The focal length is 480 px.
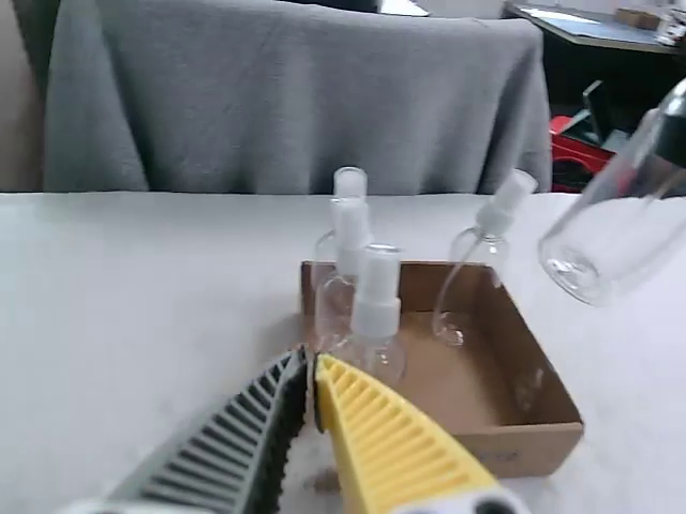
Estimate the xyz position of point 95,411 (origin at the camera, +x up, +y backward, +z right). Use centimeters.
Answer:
(-10.0, -31.8, -16.3)

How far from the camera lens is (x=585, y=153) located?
151.0cm

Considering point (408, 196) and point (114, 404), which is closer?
point (114, 404)

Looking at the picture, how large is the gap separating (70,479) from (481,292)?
0.313m

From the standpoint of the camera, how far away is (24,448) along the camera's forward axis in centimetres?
29.2

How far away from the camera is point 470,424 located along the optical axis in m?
0.332

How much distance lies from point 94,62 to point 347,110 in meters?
0.248

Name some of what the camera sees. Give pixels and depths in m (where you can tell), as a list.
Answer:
- box [536, 439]: 0.281 m
- bottle [616, 229]

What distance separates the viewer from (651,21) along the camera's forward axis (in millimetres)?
1807

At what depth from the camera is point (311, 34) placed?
1.526ft

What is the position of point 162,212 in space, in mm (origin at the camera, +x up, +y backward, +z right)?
(49, -514, -193)

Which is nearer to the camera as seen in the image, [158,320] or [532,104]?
[158,320]

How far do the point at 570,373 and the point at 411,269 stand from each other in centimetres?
14.5

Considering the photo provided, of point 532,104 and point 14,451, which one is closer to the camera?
point 14,451

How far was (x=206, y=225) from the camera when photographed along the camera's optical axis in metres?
0.503

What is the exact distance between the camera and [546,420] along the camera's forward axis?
0.315 meters

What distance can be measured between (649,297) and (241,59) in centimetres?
44.7

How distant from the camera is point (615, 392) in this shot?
361 mm
